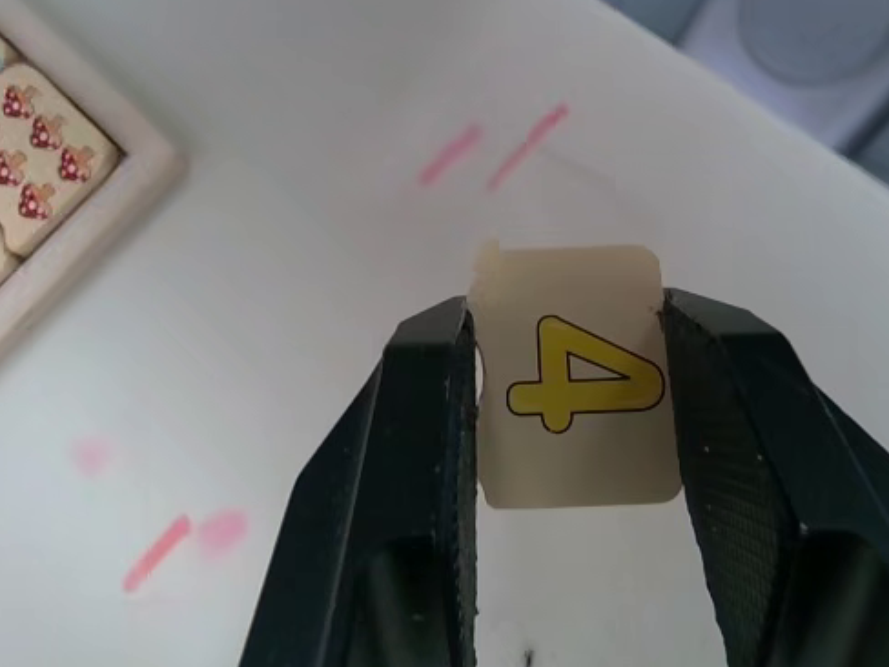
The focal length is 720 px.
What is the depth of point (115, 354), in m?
0.136
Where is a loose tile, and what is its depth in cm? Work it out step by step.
Pixel: (572, 379)
Edge pixels: (566, 247), (581, 506)
Size in pixels = √((581 - 566)² + (506 - 247)²) = 259 px
Actual size ≈ 3.4 cm
Distance from the camera = focal length × actual size / size in pixels = 720 × 3.4 / 259 = 9.5 cm
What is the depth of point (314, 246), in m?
0.139
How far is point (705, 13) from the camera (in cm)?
30.1
